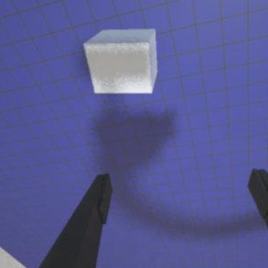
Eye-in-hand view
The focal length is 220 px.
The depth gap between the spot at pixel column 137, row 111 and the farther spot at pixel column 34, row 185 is 13.7 centimeters.
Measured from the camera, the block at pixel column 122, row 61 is 20.1 centimeters away.
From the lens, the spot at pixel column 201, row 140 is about 31.1 centimeters away.
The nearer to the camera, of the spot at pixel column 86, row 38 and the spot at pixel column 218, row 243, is the spot at pixel column 86, row 38.
